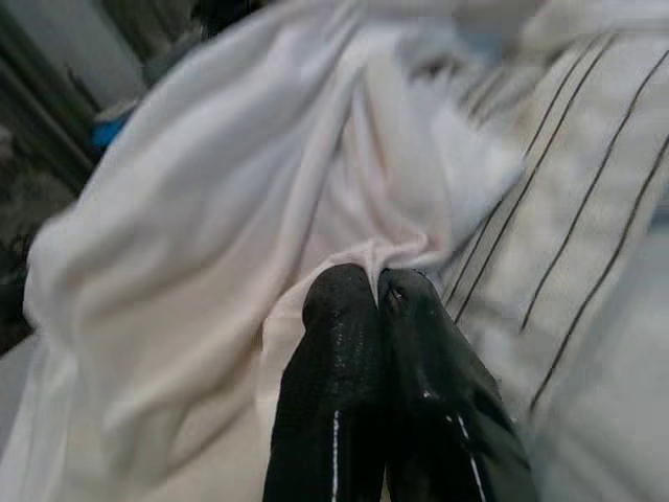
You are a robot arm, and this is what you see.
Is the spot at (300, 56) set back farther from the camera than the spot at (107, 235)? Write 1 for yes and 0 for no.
1

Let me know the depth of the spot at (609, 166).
9.7 centimeters

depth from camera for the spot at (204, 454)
11.3 centimeters

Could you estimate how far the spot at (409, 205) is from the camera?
10.9 centimeters

